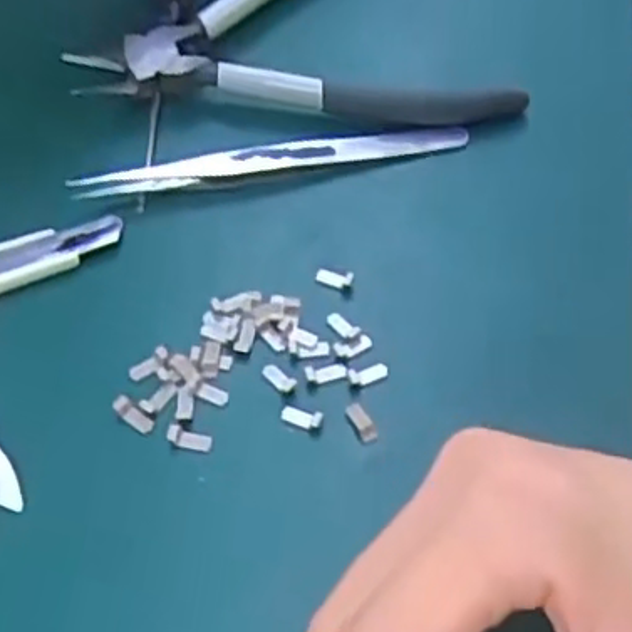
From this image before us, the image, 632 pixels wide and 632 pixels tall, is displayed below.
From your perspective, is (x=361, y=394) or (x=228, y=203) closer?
(x=361, y=394)

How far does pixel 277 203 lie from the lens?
0.308 m

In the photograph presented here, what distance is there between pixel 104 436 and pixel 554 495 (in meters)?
0.140

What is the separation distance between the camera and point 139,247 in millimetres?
301

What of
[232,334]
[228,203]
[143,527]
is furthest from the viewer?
[228,203]

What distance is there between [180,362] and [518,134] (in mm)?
146

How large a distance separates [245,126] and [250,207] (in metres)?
0.042

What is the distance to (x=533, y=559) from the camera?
168 millimetres

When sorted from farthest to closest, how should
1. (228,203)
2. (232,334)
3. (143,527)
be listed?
(228,203), (232,334), (143,527)

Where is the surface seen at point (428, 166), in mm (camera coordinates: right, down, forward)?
(38, -50, 316)

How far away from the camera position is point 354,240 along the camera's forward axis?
0.968 ft

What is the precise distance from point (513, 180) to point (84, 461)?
0.166 m

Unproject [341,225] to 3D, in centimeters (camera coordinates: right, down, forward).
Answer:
(0.8, -2.8, 29.9)

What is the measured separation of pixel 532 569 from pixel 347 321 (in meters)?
0.128

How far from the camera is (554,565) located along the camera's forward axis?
168mm

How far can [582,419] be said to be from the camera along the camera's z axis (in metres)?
0.272

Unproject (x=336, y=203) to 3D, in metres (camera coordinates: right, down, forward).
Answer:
(0.007, -0.036, 0.306)

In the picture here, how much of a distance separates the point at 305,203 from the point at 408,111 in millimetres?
49

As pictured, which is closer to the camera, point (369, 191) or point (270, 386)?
point (270, 386)

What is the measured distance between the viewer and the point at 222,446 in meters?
0.263

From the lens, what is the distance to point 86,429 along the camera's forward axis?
0.875 ft

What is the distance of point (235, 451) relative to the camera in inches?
10.32
